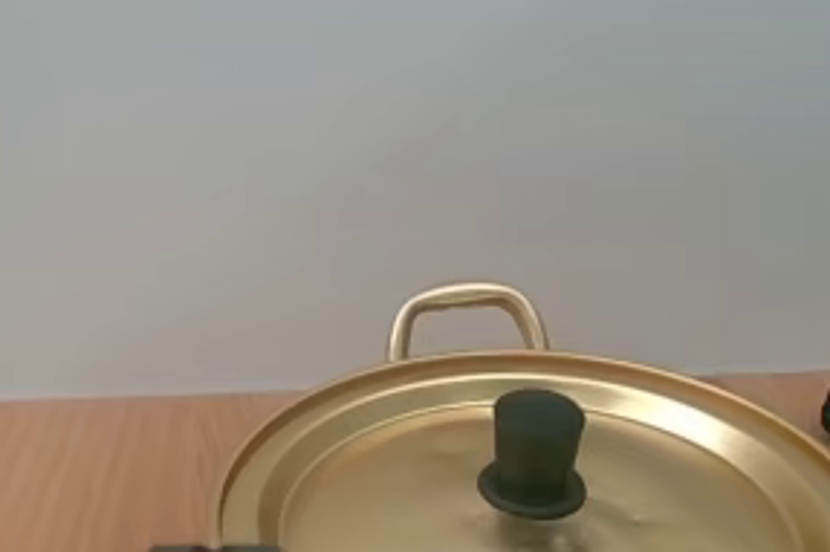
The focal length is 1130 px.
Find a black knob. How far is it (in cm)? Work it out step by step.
Location: (530, 481)
Edges: (532, 391), (532, 518)
Size in pixels = 518 - 391 = 127 px
Actual size ≈ 3.2 cm
Distance from the camera = focal length * actual size / size in pixels = 1130 * 3.2 / 127 = 28.5 cm
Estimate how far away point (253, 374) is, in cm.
51.2
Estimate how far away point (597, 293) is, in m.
0.501
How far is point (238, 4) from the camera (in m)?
0.441
